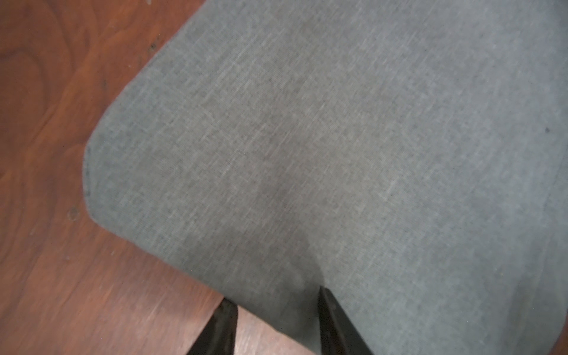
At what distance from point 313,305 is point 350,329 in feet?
0.13

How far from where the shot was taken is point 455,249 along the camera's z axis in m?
0.10

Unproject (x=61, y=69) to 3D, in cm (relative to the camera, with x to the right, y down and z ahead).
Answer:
(-11.5, -5.4, 10.4)

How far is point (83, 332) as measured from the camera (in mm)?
100

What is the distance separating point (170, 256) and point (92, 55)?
110 millimetres

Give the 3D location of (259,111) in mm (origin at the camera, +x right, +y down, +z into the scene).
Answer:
(-10, -31, 96)

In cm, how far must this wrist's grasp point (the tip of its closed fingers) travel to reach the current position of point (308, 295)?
1.6

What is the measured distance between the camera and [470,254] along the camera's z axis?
0.10 m

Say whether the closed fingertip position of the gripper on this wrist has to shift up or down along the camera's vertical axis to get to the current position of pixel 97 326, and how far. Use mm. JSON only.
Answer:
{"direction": "down", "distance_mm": 19}

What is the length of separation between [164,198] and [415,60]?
142 mm

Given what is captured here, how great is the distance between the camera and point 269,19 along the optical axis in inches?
3.89

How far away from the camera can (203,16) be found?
0.323 ft

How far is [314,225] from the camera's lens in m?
0.10

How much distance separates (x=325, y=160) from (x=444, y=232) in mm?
71

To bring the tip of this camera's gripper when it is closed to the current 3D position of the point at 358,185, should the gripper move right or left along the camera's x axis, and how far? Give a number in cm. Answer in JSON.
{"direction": "right", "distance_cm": 3.9}

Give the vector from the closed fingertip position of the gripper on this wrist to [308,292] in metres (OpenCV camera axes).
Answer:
(0.014, 0.003, 0.006)

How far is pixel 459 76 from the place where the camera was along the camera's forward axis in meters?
0.11

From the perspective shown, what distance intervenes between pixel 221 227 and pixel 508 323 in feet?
0.52

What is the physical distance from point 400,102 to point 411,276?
0.272 feet

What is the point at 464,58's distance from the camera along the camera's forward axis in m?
0.11

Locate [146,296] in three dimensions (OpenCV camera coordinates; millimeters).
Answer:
(-72, 59, 106)

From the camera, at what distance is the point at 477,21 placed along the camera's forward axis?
111 mm
